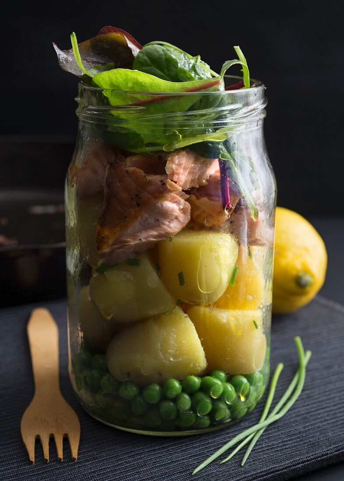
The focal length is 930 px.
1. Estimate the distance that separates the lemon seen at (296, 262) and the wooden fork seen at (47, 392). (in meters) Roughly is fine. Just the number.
0.18
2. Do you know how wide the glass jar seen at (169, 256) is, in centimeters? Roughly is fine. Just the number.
10
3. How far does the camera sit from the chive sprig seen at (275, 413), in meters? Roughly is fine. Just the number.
0.47
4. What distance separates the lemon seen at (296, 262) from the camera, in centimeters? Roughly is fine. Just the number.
57
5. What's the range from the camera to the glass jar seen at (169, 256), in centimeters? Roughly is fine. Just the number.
42
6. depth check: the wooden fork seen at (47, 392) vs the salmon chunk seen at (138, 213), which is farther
wooden fork
